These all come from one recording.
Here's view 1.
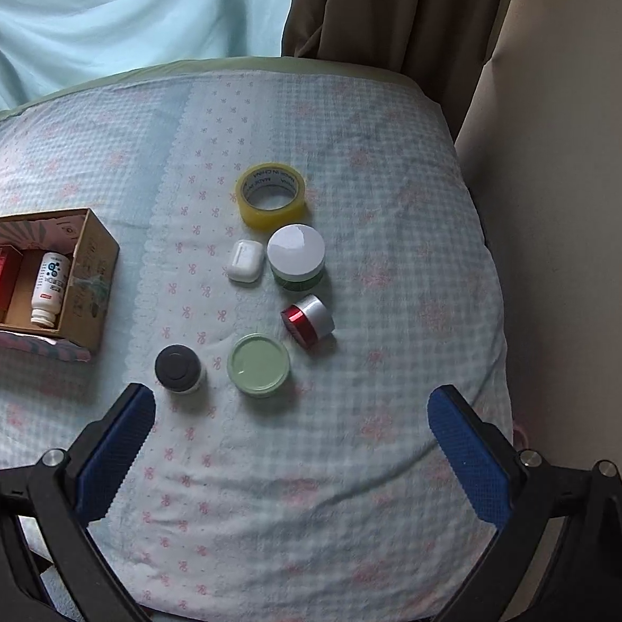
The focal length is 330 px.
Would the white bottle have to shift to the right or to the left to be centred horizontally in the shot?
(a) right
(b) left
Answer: a
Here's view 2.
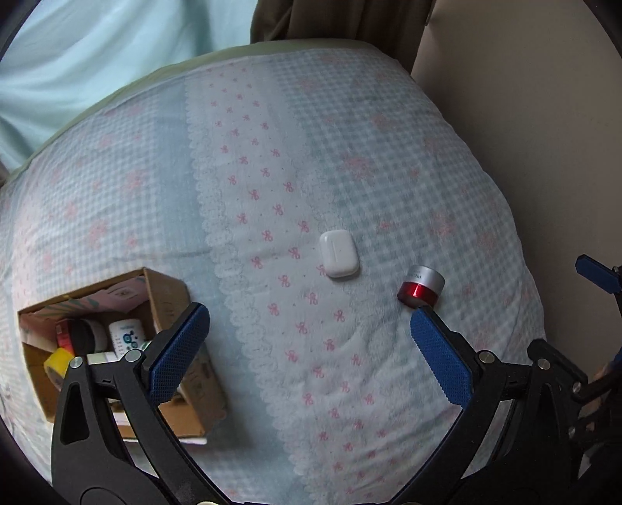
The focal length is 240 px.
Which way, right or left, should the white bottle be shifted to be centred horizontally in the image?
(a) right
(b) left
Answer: a
